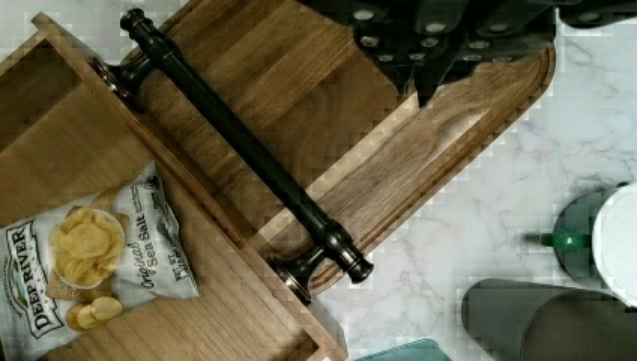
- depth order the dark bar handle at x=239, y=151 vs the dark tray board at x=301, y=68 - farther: The dark tray board
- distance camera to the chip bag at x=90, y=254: 40 centimetres
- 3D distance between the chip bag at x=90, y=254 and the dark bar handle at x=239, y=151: 15 centimetres
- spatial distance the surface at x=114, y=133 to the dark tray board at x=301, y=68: 19 centimetres
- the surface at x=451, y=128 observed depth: 47 centimetres
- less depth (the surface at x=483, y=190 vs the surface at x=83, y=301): The surface at x=83, y=301
